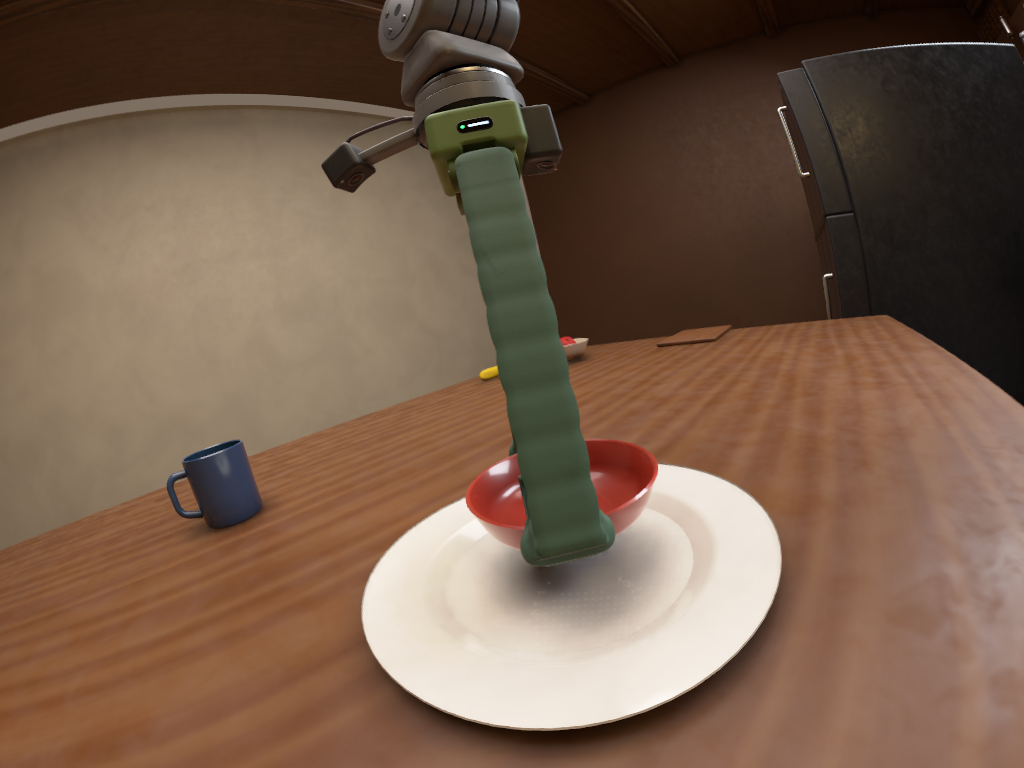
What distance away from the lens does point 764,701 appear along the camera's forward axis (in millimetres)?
105

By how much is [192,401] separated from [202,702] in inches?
88.88

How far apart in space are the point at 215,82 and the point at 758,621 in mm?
2983

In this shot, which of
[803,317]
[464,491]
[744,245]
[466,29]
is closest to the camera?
[466,29]

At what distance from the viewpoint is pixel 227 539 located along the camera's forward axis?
14.69 inches

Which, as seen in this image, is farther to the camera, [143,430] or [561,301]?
[561,301]

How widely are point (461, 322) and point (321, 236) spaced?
1.332 m

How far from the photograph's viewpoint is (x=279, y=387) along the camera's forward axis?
212.3 cm

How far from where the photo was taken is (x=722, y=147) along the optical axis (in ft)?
7.581

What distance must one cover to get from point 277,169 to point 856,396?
9.858ft

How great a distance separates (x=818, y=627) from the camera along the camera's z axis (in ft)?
0.421

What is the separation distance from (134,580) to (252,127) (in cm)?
287.0

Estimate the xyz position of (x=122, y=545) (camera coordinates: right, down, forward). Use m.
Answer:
(-0.596, 0.247, 0.357)

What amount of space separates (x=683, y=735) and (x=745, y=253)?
121.70 inches

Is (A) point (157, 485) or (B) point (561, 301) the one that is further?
(B) point (561, 301)

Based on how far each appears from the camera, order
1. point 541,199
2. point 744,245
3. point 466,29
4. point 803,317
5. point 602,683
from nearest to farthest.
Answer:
point 602,683, point 466,29, point 803,317, point 744,245, point 541,199

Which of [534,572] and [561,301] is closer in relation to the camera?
[534,572]

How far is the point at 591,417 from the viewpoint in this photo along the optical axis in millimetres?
605

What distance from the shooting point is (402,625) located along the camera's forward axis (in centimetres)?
19.5

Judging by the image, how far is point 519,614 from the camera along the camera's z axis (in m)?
0.206

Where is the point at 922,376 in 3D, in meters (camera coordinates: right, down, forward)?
(0.599, -0.011, 0.354)

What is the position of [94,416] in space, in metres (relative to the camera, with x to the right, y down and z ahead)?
(-2.224, 0.173, 1.256)

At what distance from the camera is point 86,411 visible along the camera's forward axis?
121.9 cm
